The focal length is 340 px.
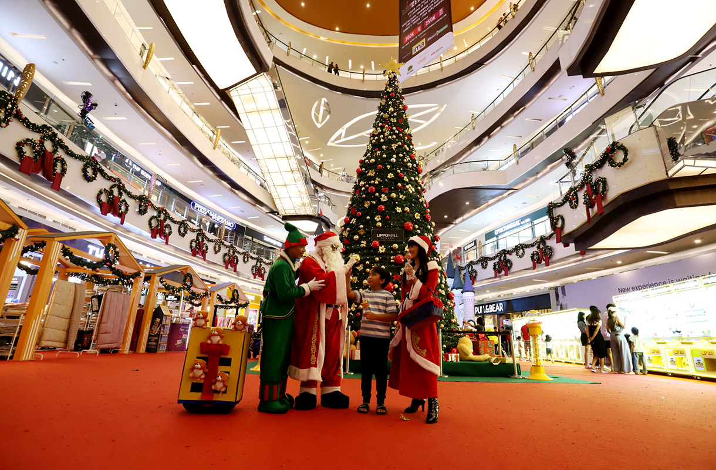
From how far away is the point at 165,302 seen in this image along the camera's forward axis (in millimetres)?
11609

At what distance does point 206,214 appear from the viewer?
1766cm

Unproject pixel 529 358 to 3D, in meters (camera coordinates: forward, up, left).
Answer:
(12.62, -4.61, -6.44)

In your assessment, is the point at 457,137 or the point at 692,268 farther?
the point at 457,137

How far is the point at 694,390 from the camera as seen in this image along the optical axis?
4691mm

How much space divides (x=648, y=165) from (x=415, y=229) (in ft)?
16.0

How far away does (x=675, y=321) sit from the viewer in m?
6.99

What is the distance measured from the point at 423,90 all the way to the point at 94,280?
17.1 metres

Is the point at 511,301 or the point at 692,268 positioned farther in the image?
the point at 511,301

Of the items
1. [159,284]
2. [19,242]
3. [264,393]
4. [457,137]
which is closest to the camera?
[264,393]

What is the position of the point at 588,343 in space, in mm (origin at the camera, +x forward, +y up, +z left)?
(8656, -2800, -5925)

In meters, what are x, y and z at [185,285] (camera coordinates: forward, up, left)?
(9.85, -1.49, 5.04)

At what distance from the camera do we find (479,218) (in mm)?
19812

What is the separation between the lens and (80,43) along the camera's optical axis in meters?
8.48

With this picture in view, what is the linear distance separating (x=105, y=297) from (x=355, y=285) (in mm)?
5817

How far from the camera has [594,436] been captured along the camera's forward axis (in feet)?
6.86

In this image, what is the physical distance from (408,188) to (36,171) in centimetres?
795

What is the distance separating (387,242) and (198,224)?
12750 millimetres

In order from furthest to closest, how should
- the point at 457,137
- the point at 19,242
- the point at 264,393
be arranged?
the point at 457,137, the point at 19,242, the point at 264,393

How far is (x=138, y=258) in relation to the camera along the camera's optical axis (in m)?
13.0

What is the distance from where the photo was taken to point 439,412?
2.76 meters

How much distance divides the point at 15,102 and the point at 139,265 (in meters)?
4.00

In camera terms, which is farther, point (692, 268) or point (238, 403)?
point (692, 268)
